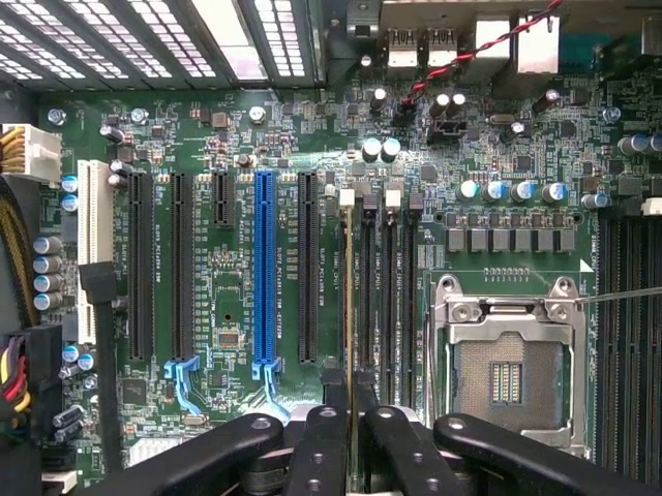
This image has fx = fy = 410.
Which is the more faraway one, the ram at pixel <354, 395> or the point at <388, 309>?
the point at <388, 309>
